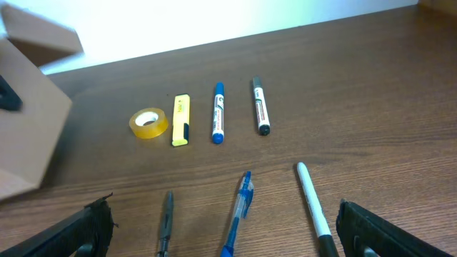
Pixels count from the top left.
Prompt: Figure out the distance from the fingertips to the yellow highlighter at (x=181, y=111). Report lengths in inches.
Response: 11.4 inches.

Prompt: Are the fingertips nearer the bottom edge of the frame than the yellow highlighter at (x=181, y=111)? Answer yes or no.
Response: Yes.

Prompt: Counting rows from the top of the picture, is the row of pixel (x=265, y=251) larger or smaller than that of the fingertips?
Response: Larger.

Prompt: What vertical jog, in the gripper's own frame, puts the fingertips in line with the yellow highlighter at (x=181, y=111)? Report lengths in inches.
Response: 2.3 inches down.

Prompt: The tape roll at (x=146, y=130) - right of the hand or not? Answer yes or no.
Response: No.

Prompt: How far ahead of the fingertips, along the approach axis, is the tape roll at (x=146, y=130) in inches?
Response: 9.5 inches.

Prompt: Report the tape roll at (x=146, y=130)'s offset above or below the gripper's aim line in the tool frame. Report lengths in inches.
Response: 3.0 inches down.

